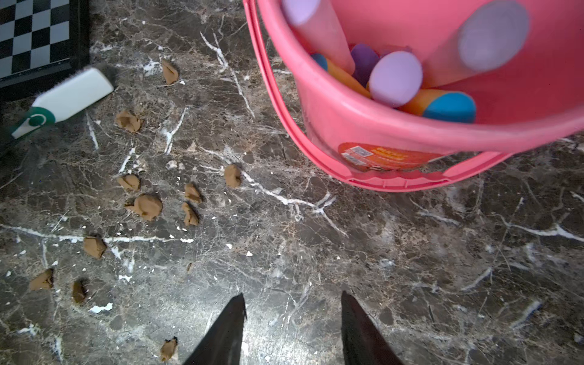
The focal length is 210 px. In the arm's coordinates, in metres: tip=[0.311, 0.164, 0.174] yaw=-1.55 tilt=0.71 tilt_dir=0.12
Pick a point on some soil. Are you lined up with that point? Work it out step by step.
Soil: pixel (145, 205)
Spot straight below the gripper: (301, 265)
Gap right in the image ≈ -0.202 m
Gap up in the image ≈ 0.068 m
Image right, in the arm's axes = (cos(yaw), sin(yaw)) = (cos(-1.55), sin(-1.55)) = (0.021, -1.000)
Image up, in the arm's axes = (-sin(yaw), cos(yaw)) = (1.000, 0.021)
Move = gap right × image right + gap up × image up = -0.202 × (0.021, -1.000) + 0.068 × (1.000, 0.021) = (0.064, 0.203) m
Target = tip + move = (0.311, 0.164) + (0.064, 0.203) = (0.375, 0.367) m
Length of the move = √(0.064² + 0.203²) = 0.213 m
Lined up (within 0.02 m)? 0.213 ≥ 0.02, so no
